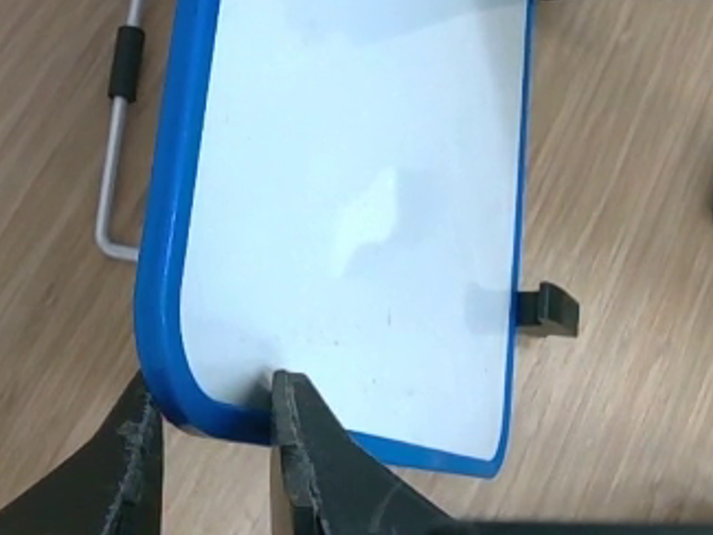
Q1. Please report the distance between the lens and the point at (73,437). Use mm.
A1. Approx. 277 mm.

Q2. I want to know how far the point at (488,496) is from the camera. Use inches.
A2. Approx. 12.5 in.

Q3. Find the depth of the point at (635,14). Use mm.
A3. Approx. 380 mm.

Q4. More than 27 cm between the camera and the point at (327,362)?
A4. No.

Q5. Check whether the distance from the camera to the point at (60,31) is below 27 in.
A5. Yes.

